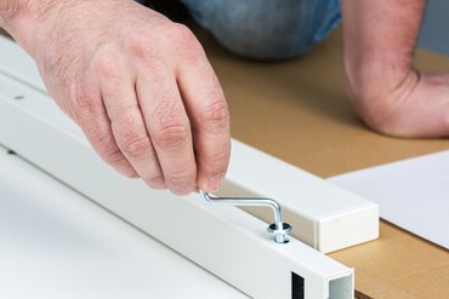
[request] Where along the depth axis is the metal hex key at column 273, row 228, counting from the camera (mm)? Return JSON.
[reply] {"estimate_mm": 946}
